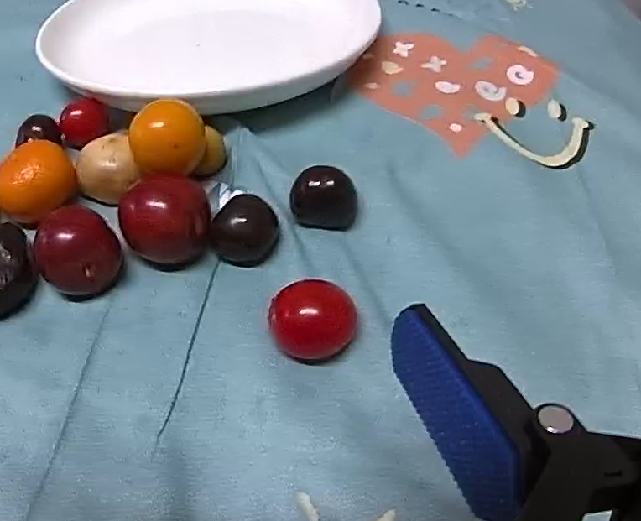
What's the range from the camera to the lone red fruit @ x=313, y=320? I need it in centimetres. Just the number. 19.0
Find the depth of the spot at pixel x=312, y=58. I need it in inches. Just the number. 13.4
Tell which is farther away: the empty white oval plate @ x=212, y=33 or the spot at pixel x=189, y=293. empty white oval plate @ x=212, y=33
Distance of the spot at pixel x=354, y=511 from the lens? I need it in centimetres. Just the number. 16.1
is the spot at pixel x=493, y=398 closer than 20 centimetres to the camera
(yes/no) yes
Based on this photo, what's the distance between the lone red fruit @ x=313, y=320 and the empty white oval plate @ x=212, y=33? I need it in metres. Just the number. 0.276
